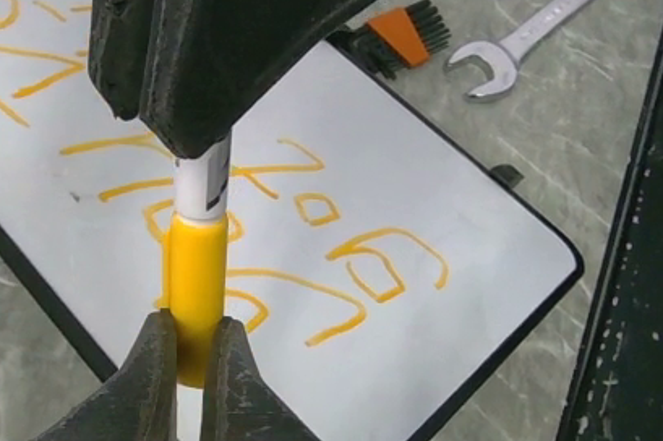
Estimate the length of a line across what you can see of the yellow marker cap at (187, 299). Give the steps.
Real span ≈ 1.3 cm
Endpoints: (161, 298), (224, 301)
Span in the image = √((224 - 161)² + (301 - 298)²) = 63 px
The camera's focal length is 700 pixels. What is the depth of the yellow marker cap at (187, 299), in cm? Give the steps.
Depth = focal length · real span / span in the image = 700 · 1.3 / 63 = 14.4 cm
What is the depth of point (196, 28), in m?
0.097
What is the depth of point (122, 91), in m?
0.113
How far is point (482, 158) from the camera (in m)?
0.472
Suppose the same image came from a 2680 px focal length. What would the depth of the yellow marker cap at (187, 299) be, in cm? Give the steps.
Depth = focal length · real span / span in the image = 2680 · 1.3 / 63 = 55.3 cm
